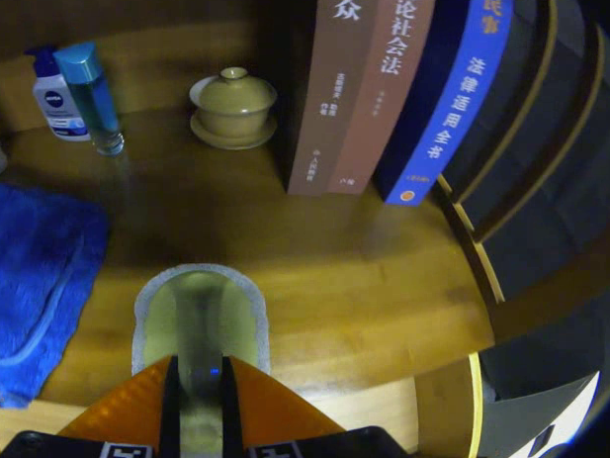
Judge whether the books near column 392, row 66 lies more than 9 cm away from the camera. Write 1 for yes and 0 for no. 1
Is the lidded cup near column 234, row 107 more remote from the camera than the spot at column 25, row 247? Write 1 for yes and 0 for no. 1
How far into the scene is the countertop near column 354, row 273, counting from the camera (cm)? 25.7 cm
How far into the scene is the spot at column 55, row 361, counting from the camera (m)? 0.154 m
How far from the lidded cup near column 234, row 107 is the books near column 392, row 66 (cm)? 14.6 cm
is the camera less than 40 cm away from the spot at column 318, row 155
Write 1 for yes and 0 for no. 1
